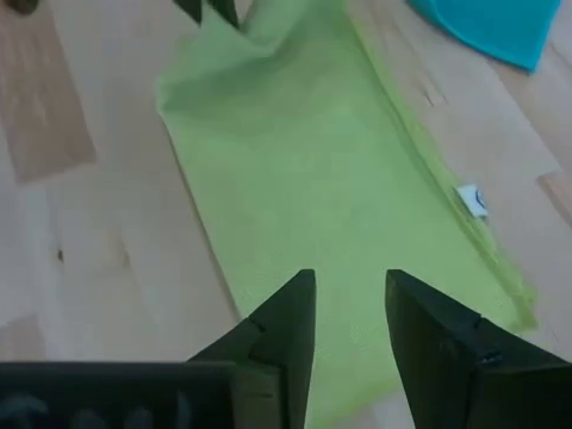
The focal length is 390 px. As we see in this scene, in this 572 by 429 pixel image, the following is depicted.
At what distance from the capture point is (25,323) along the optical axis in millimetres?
207

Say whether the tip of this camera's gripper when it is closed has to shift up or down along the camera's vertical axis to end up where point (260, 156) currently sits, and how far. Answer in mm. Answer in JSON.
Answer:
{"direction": "up", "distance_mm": 54}

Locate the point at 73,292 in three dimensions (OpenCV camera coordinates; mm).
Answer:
(-112, 41, 211)

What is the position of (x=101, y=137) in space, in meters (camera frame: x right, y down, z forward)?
(-0.111, -0.046, 0.242)

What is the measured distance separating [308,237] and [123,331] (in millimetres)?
108

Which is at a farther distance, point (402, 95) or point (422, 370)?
point (402, 95)

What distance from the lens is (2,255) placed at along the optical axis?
21.9 centimetres

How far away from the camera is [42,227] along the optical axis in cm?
22.4

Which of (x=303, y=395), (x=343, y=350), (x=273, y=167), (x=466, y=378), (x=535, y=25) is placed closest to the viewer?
(x=466, y=378)

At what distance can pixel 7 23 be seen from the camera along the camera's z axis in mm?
271

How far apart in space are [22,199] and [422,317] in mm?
236

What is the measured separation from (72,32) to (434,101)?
24.5cm

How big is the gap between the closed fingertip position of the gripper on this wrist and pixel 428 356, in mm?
37

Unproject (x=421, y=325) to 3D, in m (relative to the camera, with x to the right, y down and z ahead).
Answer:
(0.027, 0.022, 0.076)

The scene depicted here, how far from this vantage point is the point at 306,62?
0.850ft

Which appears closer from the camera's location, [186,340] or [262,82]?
[186,340]

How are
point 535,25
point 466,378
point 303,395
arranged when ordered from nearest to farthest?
point 466,378 < point 303,395 < point 535,25

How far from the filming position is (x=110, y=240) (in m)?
0.220

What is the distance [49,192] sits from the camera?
231 mm

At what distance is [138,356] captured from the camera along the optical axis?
200mm

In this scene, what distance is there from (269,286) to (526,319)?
142mm

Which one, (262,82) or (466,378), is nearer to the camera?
(466,378)

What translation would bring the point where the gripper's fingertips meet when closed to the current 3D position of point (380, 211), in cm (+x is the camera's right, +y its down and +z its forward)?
(3.7, -2.1, 11.6)

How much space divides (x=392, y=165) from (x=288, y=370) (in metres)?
0.191

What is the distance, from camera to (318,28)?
0.268 metres

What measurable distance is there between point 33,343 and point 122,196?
8.7 cm

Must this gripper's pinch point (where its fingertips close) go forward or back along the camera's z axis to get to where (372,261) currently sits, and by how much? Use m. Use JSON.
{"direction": "forward", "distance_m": 0.106}
